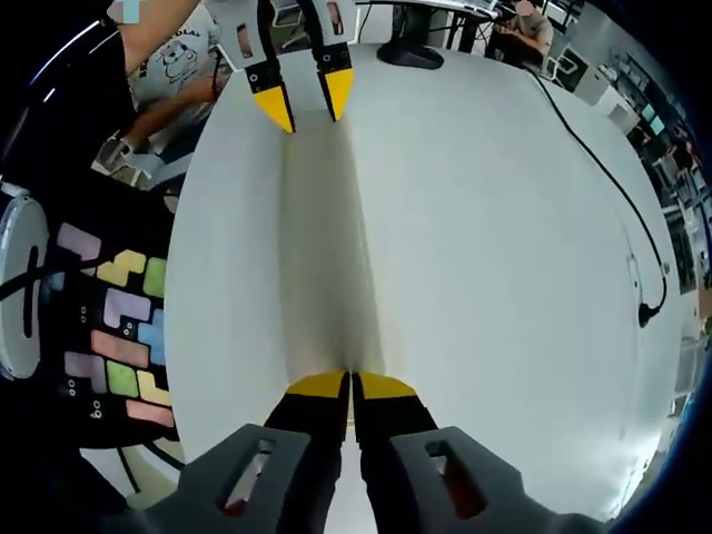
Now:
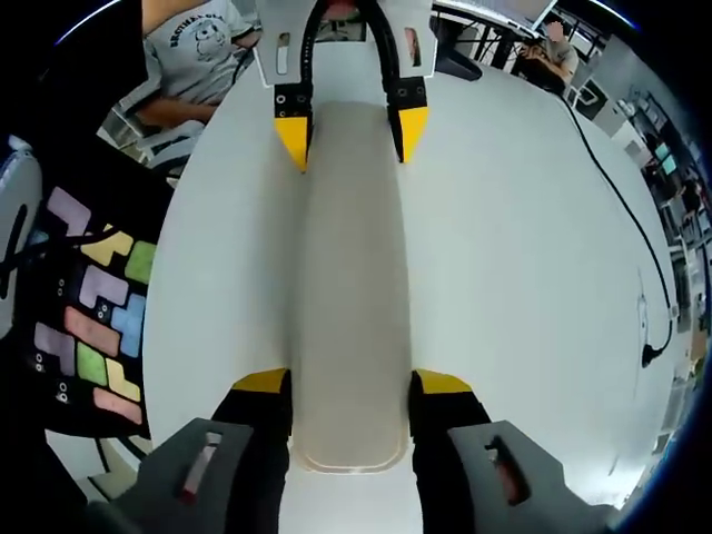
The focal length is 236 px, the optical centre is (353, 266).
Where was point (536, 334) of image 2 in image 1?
[510, 296]
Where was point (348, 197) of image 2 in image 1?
[321, 198]
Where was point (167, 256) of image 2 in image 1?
[179, 268]
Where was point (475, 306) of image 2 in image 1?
[445, 275]
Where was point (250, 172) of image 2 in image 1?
[240, 187]
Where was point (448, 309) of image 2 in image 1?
[420, 280]
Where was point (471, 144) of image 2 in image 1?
[433, 131]
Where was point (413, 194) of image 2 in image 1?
[380, 185]
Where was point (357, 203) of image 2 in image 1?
[328, 201]
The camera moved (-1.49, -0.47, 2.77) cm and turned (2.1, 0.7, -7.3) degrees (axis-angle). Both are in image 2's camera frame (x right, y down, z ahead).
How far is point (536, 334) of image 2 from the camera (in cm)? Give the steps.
In image 1: (510, 296)
Lens distortion: too large to triangulate
Estimated depth: about 12.5 cm
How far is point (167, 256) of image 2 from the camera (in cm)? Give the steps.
In image 1: (179, 268)
Lens distortion: too large to triangulate
Estimated depth: about 13.8 cm
